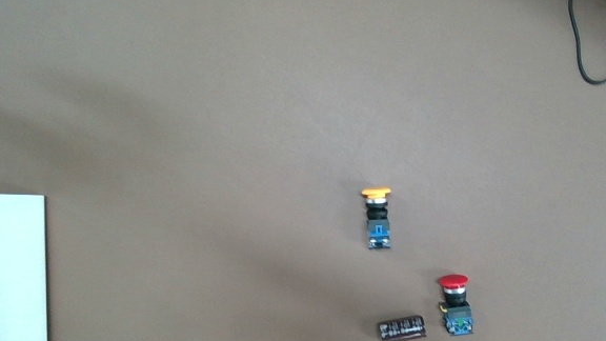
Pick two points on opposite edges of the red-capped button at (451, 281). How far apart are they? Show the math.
True span: about 3.8 cm
Endpoints: (439, 281), (467, 281)
Apparent span = 467 - 439 = 28 px
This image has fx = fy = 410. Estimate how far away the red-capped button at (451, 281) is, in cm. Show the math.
Distance from the camera = focal length * true span / apparent span = 410 * 3.8 / 28 = 55.6 cm
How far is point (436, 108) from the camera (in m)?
0.553
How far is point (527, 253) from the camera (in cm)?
56.4
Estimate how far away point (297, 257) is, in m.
0.577
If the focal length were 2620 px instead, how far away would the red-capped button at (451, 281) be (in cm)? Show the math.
Distance from the camera = focal length * true span / apparent span = 2620 * 3.8 / 28 = 355.6 cm
